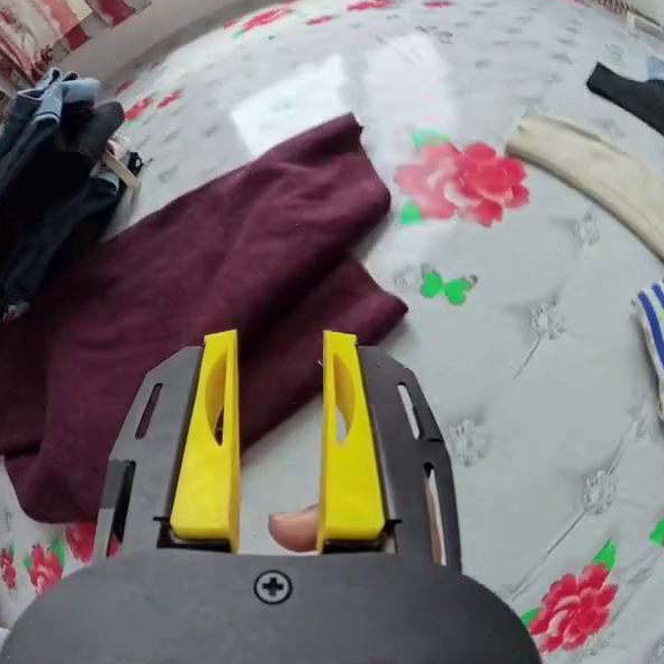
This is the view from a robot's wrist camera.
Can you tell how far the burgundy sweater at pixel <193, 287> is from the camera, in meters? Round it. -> Approximately 0.34 meters.
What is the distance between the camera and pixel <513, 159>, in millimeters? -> Approximately 315 millimeters.
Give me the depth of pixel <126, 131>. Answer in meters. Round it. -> Approximately 0.65 meters.
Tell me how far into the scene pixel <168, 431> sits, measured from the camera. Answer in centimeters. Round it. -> Approximately 7 centimeters.
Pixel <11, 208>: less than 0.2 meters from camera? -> No.
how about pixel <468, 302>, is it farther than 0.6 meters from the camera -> No.
